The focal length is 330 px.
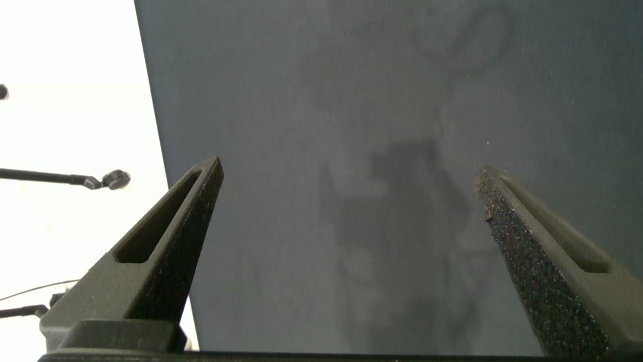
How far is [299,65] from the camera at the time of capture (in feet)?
1.006

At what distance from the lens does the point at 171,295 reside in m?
0.082

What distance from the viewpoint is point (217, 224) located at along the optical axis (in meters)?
0.349

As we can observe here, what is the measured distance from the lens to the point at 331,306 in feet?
1.082

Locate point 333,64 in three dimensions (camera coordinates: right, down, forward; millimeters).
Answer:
(11, -106, 299)

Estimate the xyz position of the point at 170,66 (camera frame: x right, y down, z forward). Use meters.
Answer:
(-0.158, -0.119, 0.338)

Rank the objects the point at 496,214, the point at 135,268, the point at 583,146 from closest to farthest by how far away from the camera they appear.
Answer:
the point at 135,268 → the point at 496,214 → the point at 583,146

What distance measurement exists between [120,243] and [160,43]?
1.067 feet

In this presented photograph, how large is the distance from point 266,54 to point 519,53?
0.221 metres

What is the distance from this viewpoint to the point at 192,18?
1.071ft

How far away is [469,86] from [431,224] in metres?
0.124

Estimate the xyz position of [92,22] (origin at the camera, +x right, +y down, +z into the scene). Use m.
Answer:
(-0.253, -0.175, 0.357)

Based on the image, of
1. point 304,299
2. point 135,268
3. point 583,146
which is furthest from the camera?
point 304,299

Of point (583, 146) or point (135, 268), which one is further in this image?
point (583, 146)

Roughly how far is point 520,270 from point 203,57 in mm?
329

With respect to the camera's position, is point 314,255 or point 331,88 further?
point 314,255

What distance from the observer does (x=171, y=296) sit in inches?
3.25

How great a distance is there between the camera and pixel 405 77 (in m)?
0.286

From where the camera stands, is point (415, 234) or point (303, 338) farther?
point (303, 338)

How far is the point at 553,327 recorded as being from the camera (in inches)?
3.23

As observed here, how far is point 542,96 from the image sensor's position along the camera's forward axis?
26.3 centimetres

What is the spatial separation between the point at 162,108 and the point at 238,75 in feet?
0.312

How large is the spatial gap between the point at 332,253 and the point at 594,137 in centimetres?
24.2
